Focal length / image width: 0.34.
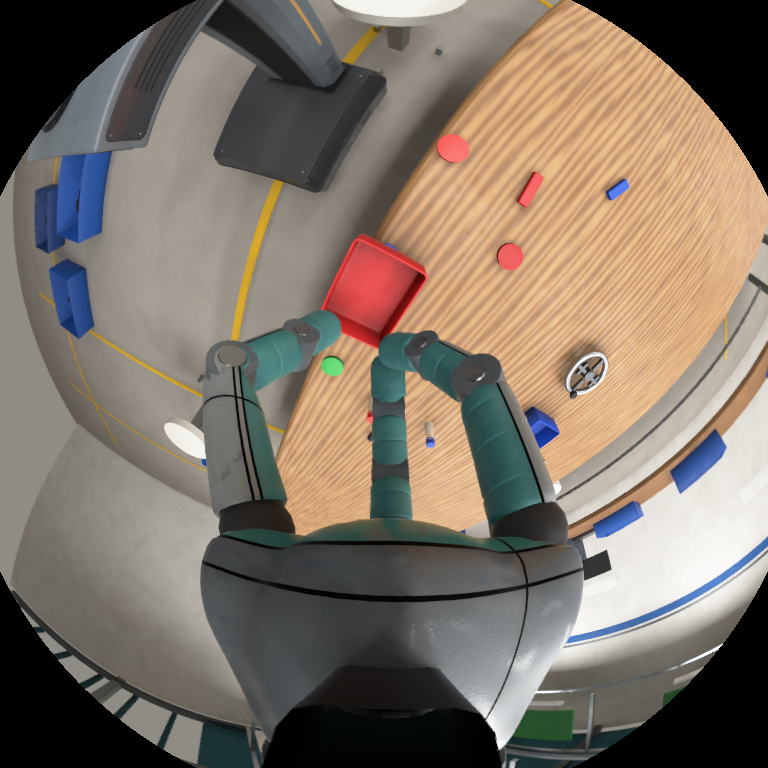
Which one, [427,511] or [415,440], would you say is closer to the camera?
[415,440]

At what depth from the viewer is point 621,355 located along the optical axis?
0.429 metres

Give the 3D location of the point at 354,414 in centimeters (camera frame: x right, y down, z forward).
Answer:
(-6.8, 7.0, 58.6)

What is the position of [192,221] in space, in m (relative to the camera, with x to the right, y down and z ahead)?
(-0.976, -0.828, 0.868)

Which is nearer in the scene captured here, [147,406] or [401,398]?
[401,398]

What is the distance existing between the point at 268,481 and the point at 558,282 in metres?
0.487

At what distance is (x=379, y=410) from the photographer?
127 millimetres

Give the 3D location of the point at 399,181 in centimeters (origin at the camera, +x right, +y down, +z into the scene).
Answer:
(6.3, -81.8, 81.6)

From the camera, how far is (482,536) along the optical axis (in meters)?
3.725

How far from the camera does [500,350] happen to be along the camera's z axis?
1.488ft

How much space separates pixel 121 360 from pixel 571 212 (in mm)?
2972

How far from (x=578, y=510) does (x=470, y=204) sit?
492.9 cm

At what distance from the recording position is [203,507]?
3667 mm

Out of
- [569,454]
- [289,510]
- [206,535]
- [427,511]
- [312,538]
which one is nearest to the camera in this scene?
[312,538]

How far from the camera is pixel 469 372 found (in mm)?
79

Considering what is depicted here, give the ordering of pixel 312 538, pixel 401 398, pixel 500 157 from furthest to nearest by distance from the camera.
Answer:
pixel 500 157
pixel 401 398
pixel 312 538

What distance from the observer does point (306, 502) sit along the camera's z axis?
969mm

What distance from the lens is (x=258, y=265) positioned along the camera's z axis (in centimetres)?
106.3

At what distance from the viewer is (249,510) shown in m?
0.046

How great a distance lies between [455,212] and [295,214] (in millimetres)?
923

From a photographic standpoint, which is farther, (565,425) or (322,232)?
(322,232)

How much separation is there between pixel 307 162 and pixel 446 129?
615mm

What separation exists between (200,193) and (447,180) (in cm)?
127.7
